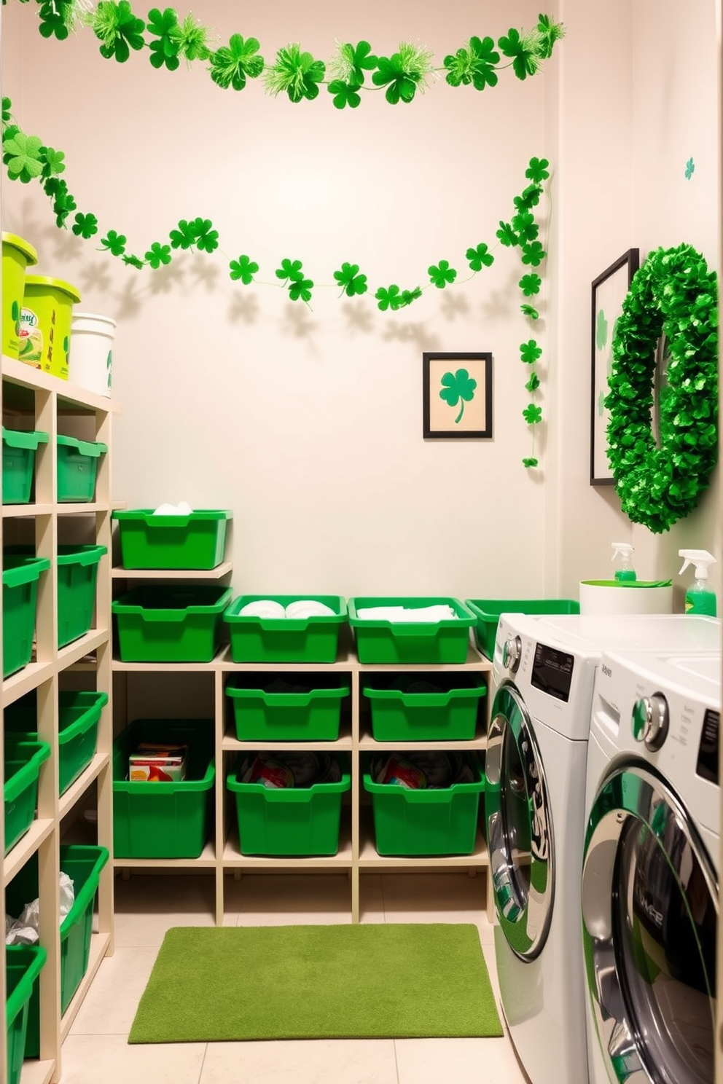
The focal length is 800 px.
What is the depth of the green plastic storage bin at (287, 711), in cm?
238.7
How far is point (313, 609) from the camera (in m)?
2.52
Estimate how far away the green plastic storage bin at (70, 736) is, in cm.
210.2
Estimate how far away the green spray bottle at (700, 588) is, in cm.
180.3
